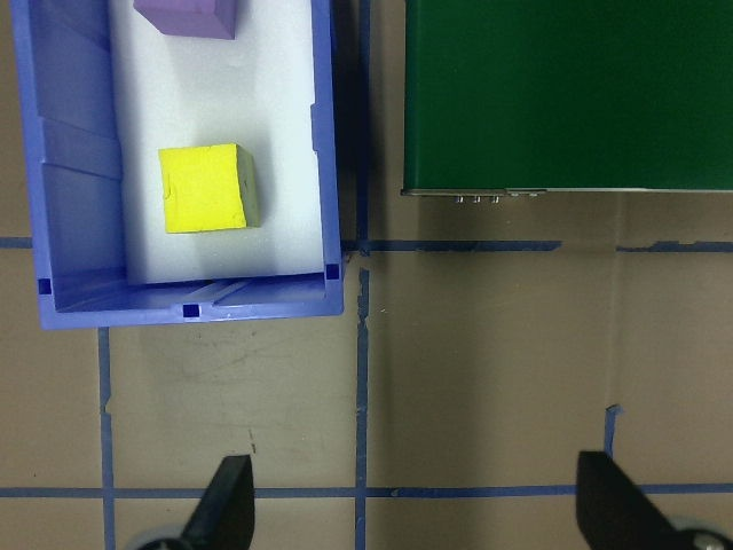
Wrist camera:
distance from camera to pixel x=100, y=246? Round it. Use a full sentence.
Answer: The range from the camera to pixel x=100, y=246 is 0.41 m.
What's the z-distance of pixel x=184, y=46 from the camera? Round it. Use a full sentence.
Answer: Relative to the camera, pixel x=184, y=46 sits at a depth of 0.44 m.
closest to cam between pixel x=479, y=268 and pixel x=328, y=69? Use a full sentence.
Answer: Out of pixel x=479, y=268 and pixel x=328, y=69, closest to the camera is pixel x=328, y=69.
Which would the camera see as farther away: pixel x=577, y=386 or pixel x=182, y=214? Use a full sentence.
Answer: Of pixel x=577, y=386 and pixel x=182, y=214, the one with the larger depth is pixel x=577, y=386.
Say the depth of pixel x=686, y=86. Round it. Use a full sentence.
Answer: The depth of pixel x=686, y=86 is 0.41 m.
Length of the straight line joining pixel x=479, y=268 and pixel x=686, y=86? Round it. Tell me briefly.
Answer: Straight-line distance, pixel x=479, y=268 to pixel x=686, y=86: 0.22 m.
